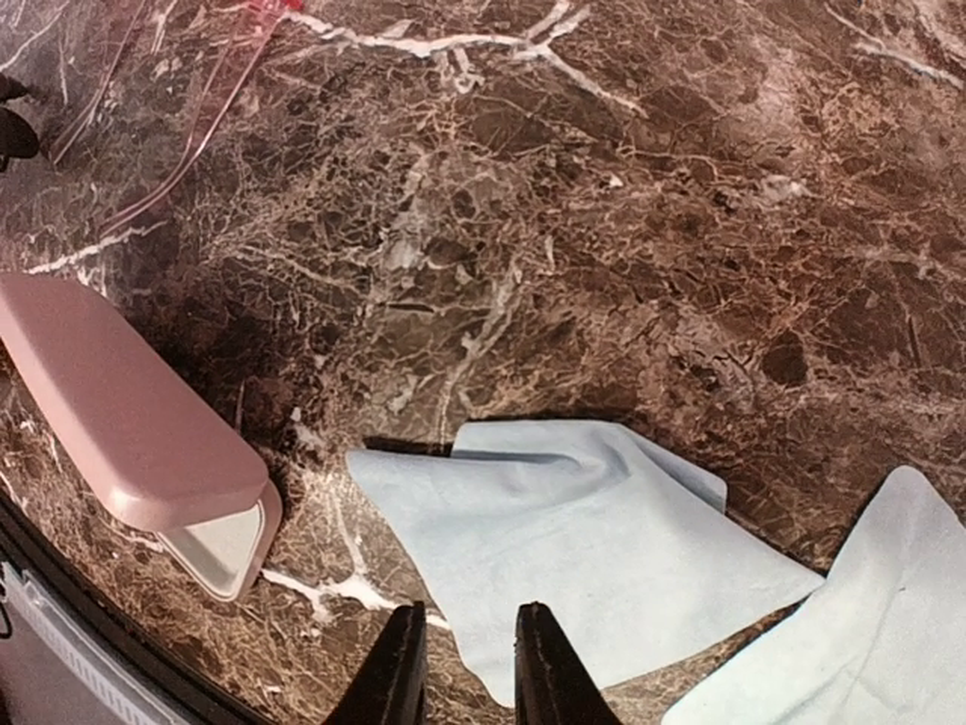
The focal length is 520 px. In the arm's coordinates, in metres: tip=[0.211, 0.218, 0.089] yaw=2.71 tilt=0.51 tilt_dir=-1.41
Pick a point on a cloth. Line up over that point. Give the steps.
Cloth: pixel (578, 517)
Where the gripper would land: (542, 513)
Gap right in the image ≈ 0.012 m
Gap up in the image ≈ 0.000 m
Image right, in the arm's axes = (cos(yaw), sin(yaw)) = (cos(2.71), sin(2.71)) = (-0.908, 0.418)
Image up, in the arm's axes = (-sin(yaw), cos(yaw)) = (-0.418, -0.908)
Move = gap right × image right + gap up × image up = 0.012 × (-0.908, 0.418) + 0.000 × (-0.418, -0.908) = (-0.011, 0.005) m
New position = tip + move = (0.211, 0.218) + (-0.011, 0.005) = (0.200, 0.223) m
Distance to move = √((-0.011)² + 0.005²) = 0.012 m
Lined up before the move (within 0.02 m)? 0.012 < 0.02, so yes
